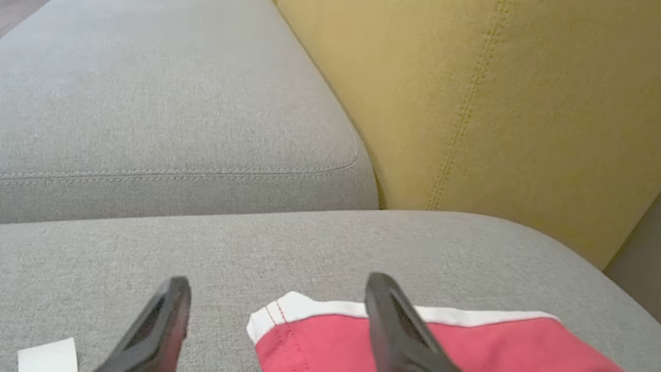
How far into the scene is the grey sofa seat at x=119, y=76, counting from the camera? 0.532 m
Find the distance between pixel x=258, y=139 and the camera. 0.477 m
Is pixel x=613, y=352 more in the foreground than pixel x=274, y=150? yes
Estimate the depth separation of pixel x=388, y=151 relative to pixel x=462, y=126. 0.084 m
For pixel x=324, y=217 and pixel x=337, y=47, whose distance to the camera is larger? pixel x=337, y=47
